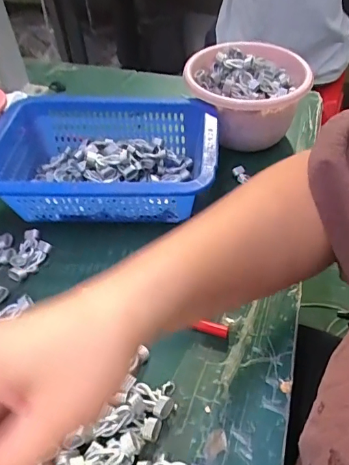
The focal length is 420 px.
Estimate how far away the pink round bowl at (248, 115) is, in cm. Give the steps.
Edges: (184, 80), (313, 80)
True size: about 15.8 cm
Apparent size = 313 - 184 = 129 px
Distance from the camera = focal length * true size / apparent size = 420 * 15.8 / 129 = 51.4 cm
